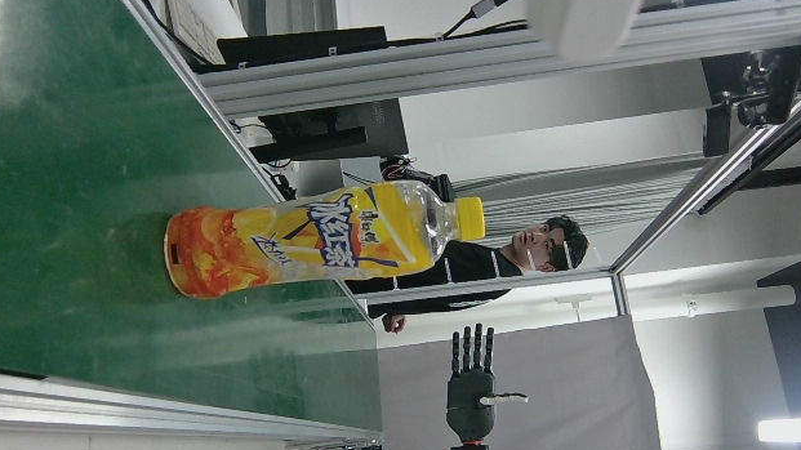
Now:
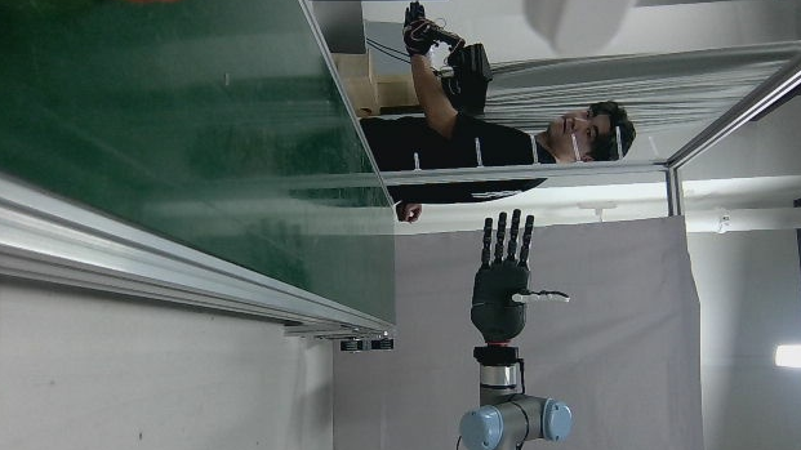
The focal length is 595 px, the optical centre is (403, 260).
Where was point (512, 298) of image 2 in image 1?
[480, 401]
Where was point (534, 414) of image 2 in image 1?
out of view
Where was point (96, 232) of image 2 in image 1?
[192, 415]
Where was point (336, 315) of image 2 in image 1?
[327, 432]
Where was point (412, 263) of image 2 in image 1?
[396, 372]
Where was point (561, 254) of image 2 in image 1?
[527, 356]
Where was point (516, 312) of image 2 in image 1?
[485, 414]
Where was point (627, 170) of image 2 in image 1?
[577, 278]
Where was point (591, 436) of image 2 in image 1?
out of view
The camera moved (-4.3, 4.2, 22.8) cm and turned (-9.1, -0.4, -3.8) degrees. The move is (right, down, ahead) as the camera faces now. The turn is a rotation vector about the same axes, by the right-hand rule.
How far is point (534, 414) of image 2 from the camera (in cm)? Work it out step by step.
Same point in image 1: out of view, so can't triangulate
Depth by eye: about 111.4 cm
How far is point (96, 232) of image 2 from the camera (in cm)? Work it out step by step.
Same point in image 1: (192, 415)
Lens distortion: small
Without the rotation = (192, 415) rotated by (9.1, 0.4, 3.8) degrees = (196, 304)
Parallax in x = 196 - 96 = 100 px
Pixels from centre = 196 - 403 = -207 px
Depth = (focal length * move right - pixels from centre * move ahead) / parallax = (595 * (-4.3) - (-207) * 22.8) / 100 = (-2558.5 - (-4719.6)) / 100 = 2161.1 / 100 = 21.6 cm
